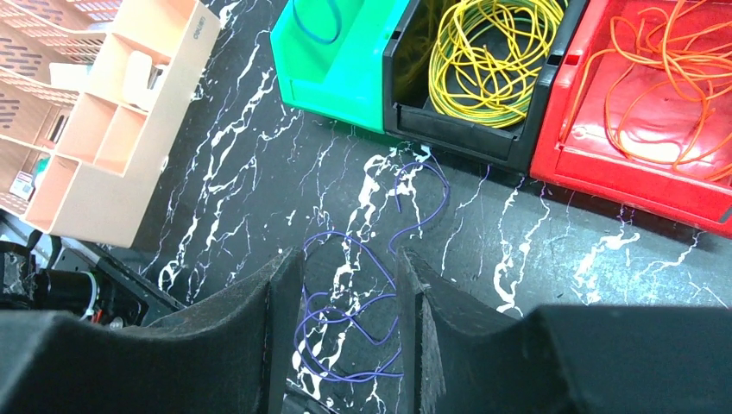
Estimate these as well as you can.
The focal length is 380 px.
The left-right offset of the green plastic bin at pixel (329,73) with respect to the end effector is 2.8 cm to the left.
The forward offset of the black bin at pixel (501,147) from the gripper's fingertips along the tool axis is 11.7 cm.
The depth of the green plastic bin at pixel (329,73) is 39.4 cm.
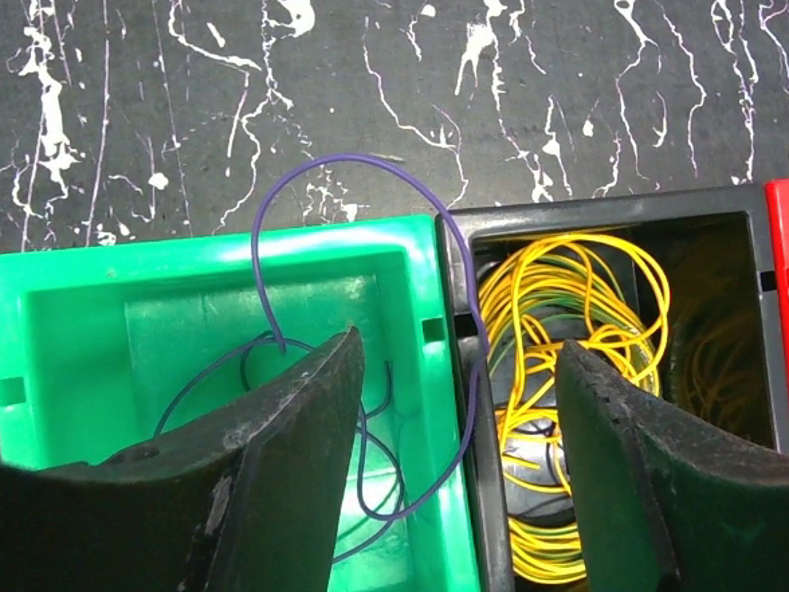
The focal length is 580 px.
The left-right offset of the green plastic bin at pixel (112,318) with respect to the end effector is 12.3 cm to the left.
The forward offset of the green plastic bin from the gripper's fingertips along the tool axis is 3.9 cm.
